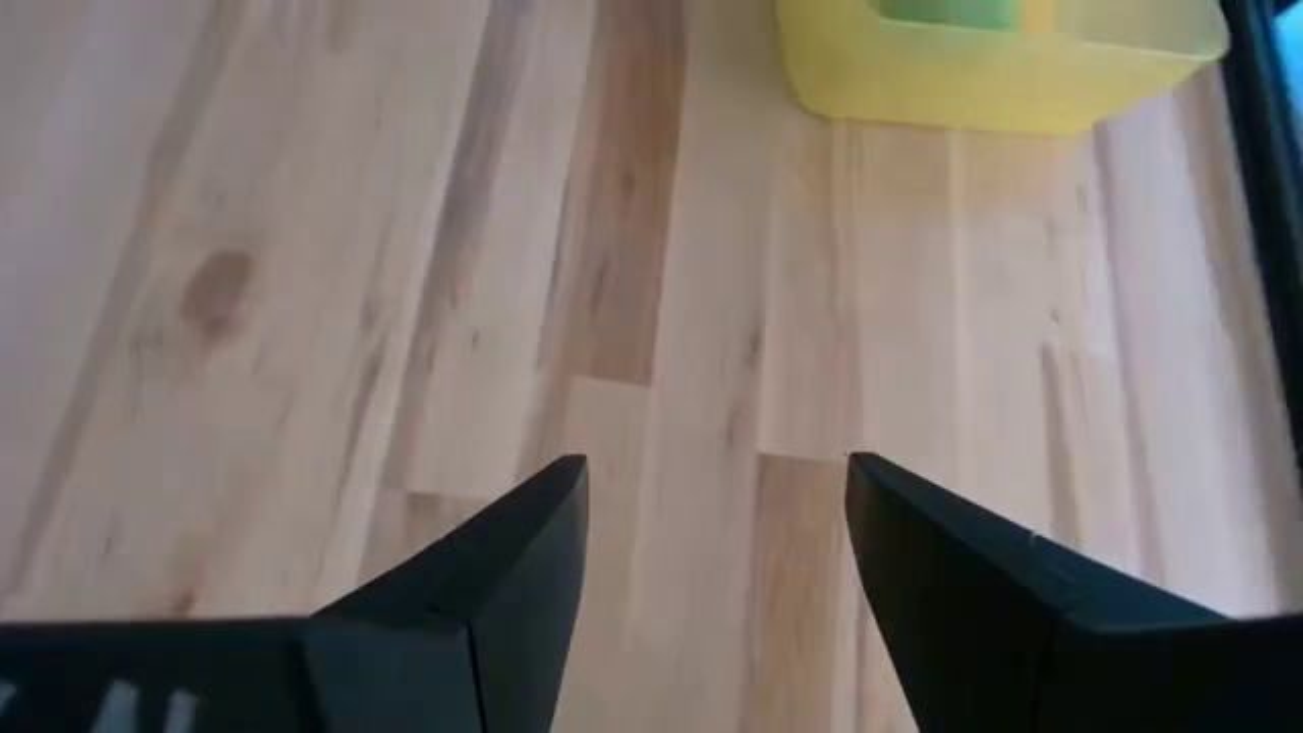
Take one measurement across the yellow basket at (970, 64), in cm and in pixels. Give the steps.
Real size ~ 19.4 cm
Edge pixels: (786, 66), (1200, 66)
Size in pixels = 1200 - 786 = 414 px
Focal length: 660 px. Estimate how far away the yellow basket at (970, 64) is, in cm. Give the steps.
Depth = focal length * real size / size in pixels = 660 * 19.4 / 414 = 30.9 cm
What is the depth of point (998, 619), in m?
0.07
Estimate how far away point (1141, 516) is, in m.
0.29
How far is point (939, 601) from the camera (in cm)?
7.7
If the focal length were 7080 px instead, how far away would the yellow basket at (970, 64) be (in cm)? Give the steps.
Depth = focal length * real size / size in pixels = 7080 * 19.4 / 414 = 331.8 cm
